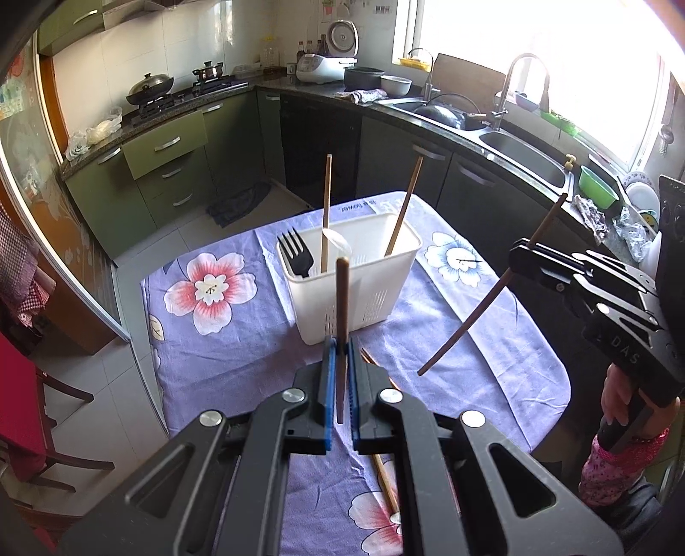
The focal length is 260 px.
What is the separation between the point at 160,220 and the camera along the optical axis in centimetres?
141.0

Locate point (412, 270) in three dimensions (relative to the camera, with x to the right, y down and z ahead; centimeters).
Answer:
(12.8, -1.8, 45.5)

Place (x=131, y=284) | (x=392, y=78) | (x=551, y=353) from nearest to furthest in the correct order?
1. (x=551, y=353)
2. (x=392, y=78)
3. (x=131, y=284)

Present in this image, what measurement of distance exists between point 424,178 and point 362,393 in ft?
3.053

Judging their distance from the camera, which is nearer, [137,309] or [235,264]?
[235,264]

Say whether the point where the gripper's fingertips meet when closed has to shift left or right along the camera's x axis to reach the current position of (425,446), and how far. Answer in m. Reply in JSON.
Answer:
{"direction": "right", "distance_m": 0.023}

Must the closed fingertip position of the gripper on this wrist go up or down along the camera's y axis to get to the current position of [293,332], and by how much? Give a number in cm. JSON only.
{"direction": "down", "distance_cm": 4.1}

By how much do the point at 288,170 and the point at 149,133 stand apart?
2.976ft

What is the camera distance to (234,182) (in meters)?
1.667

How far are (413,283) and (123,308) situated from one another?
62.71 inches

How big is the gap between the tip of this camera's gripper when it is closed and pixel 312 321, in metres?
0.178

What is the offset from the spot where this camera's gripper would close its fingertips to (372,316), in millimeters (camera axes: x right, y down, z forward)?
(45, 14, 230)

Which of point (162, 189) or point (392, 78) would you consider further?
point (162, 189)

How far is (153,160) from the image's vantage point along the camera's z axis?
104.3 cm

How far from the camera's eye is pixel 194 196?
1.501 m

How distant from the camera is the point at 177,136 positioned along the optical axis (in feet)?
3.489

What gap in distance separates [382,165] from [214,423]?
1.071m

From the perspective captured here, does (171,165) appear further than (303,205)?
No

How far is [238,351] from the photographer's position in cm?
35.1

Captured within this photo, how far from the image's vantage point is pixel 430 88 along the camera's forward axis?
98.5 cm

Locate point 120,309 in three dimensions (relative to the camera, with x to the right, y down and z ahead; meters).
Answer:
(-1.258, 0.167, 1.111)

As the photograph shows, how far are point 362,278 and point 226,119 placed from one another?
5.186 feet

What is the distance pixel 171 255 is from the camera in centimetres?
142.4

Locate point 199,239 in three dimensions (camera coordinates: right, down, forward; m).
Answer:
(-0.909, -0.268, 1.519)

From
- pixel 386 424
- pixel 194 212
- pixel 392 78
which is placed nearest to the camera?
pixel 386 424

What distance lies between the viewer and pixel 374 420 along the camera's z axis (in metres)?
0.073

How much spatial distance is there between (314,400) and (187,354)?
0.348 m
